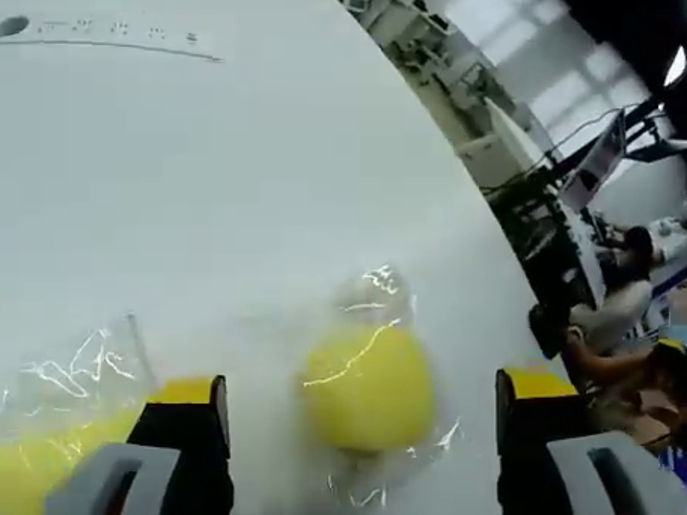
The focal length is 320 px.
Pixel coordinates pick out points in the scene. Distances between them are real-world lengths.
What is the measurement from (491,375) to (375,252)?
0.607 feet

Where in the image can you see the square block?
(18, 478)

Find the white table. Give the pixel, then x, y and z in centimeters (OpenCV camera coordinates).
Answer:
(177, 154), at (-11.5, -6.7, 18.8)

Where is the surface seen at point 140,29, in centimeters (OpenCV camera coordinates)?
(-20.6, -21.5, 20.4)

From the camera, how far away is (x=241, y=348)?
16.4 centimetres

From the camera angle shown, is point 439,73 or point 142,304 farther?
point 439,73

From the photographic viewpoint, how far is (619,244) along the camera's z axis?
1158mm

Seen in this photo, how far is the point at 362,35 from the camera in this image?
0.60 m

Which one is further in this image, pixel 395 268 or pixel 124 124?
pixel 395 268

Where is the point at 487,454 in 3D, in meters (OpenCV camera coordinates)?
(0.130, 0.189, 0.236)

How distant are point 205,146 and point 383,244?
6.70 inches

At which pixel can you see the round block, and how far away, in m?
[365, 387], 0.153 m

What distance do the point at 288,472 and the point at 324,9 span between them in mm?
780

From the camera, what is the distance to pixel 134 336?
0.423 ft

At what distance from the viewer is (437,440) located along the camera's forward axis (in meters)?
0.21

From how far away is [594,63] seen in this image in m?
2.68

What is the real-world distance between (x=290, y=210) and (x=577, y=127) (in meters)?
4.55

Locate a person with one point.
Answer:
(666, 372)

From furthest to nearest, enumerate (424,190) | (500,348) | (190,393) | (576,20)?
(576,20) → (424,190) → (500,348) → (190,393)

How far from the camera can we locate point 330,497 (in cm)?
14.6

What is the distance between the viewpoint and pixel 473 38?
364.6 centimetres
